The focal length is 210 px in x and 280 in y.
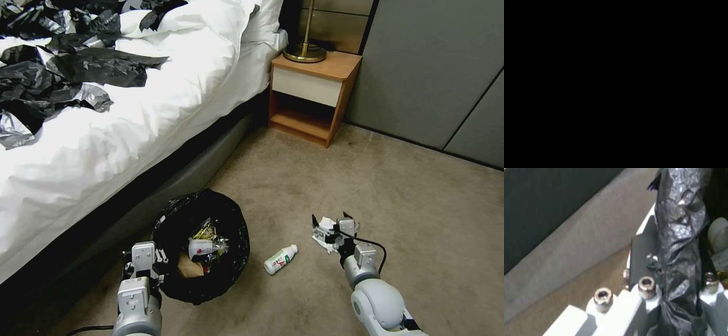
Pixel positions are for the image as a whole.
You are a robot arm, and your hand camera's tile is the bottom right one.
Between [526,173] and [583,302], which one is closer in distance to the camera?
[526,173]

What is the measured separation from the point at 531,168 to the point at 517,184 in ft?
0.086

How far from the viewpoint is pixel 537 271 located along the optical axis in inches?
18.73

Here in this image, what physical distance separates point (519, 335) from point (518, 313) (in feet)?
0.127

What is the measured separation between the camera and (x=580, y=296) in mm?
528

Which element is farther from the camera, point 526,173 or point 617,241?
point 617,241

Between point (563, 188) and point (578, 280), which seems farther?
point (578, 280)

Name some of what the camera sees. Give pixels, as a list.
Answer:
- black bag (681, 218)

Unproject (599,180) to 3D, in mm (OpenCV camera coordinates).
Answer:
(-30, -99, 390)

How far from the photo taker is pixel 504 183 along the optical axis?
295mm

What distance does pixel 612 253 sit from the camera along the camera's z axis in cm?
54.2

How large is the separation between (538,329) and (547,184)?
290 mm

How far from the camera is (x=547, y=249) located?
44.9 centimetres

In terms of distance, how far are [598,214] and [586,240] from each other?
58mm

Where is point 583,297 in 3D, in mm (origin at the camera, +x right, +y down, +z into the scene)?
(-77, 82, 526)

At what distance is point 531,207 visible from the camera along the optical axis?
0.340 meters

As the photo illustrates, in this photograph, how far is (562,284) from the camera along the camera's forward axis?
21.15 inches

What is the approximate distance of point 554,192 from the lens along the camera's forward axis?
0.350 m
